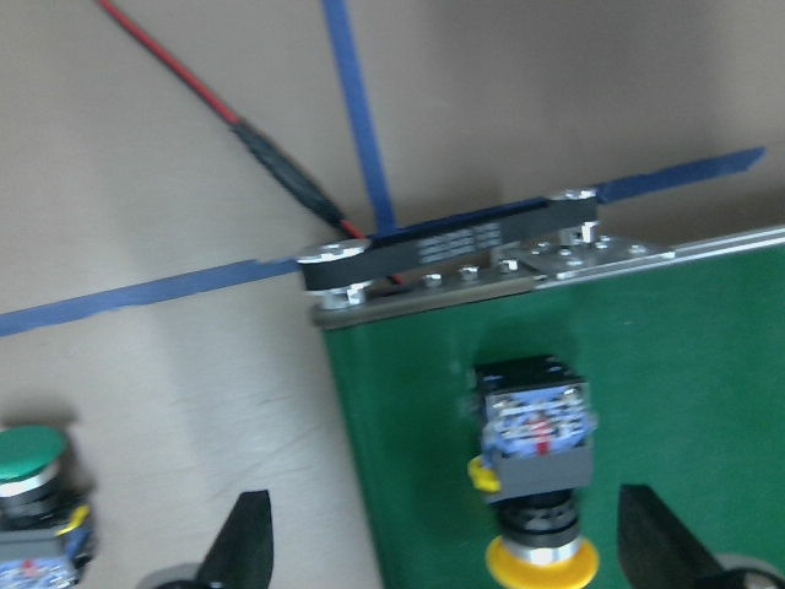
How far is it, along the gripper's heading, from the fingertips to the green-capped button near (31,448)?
About 0.090 m.

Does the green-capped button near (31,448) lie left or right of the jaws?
Pretty sure it's left.

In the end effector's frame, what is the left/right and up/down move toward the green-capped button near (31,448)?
The gripper should go 0.176 m to the left and 0.021 m down.

